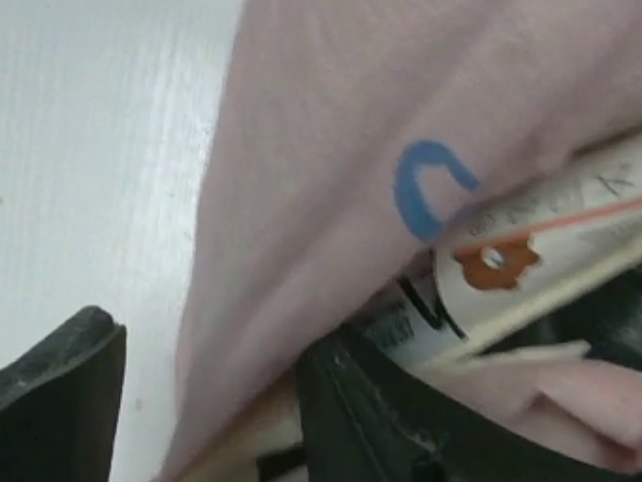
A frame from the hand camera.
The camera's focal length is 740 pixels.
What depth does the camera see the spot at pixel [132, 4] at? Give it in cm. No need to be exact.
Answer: approximately 30 centimeters
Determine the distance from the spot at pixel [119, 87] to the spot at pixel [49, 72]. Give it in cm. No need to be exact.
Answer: approximately 3 centimeters
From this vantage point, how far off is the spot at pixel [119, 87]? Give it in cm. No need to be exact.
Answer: approximately 30 centimeters
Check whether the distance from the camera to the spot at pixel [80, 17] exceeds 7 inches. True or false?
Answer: true
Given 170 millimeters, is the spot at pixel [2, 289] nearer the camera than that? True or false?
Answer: false
